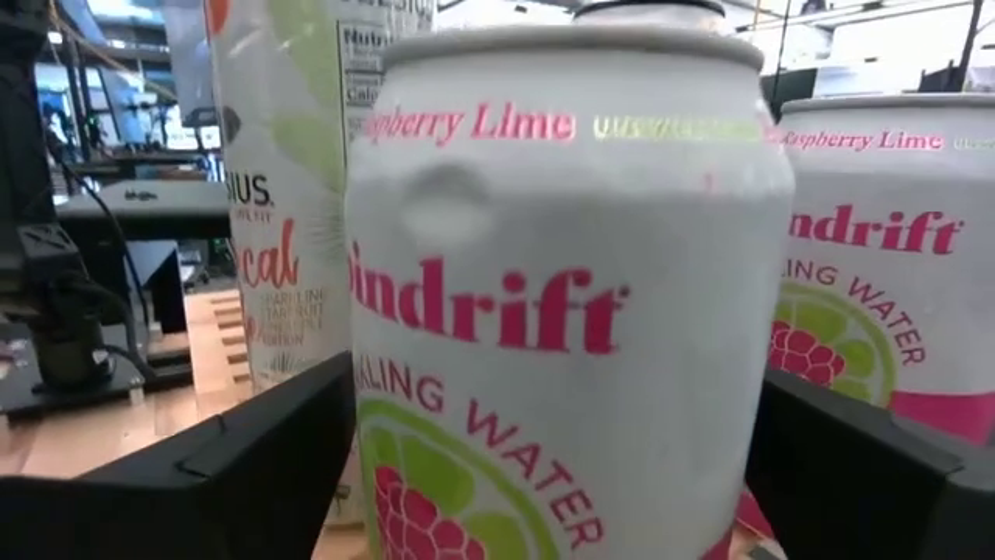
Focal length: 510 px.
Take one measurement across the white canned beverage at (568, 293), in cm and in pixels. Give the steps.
True span ≈ 5.8 cm
Edges: (353, 293), (775, 293)
Apparent span = 775 - 353 = 422 px
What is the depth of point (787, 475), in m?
0.083
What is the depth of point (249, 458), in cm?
6.6
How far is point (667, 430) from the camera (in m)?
0.065
